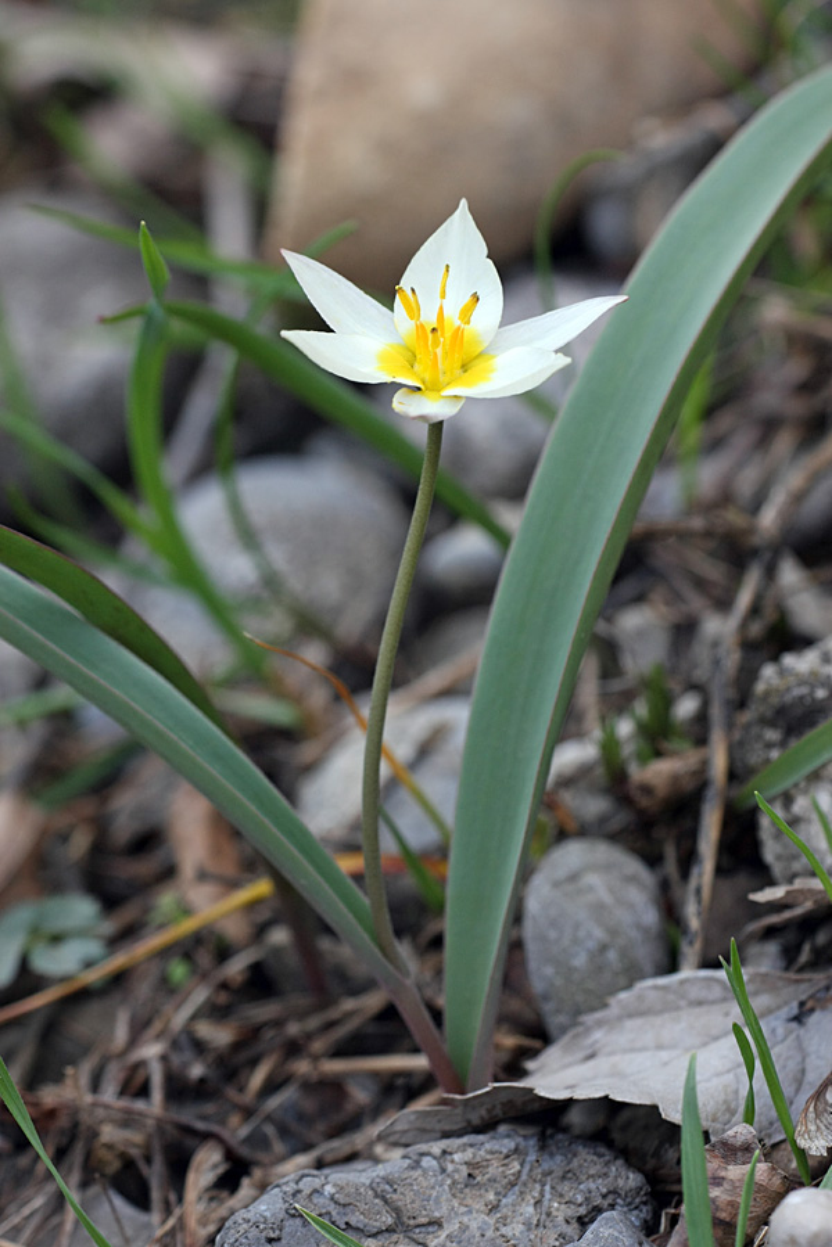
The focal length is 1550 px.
* **the broad green leaf seen at (332, 402)-the green flower stem seen at (383, 696) closer to camera:** green flower stem
* **the green flower stem seen at (383, 696) estimated length (millimetres):** 56
* **the white flower seen at (437, 327) overall length (millimetres):** 35
* **range to the green shoot seen at (764, 1056) (millimetres):** 161
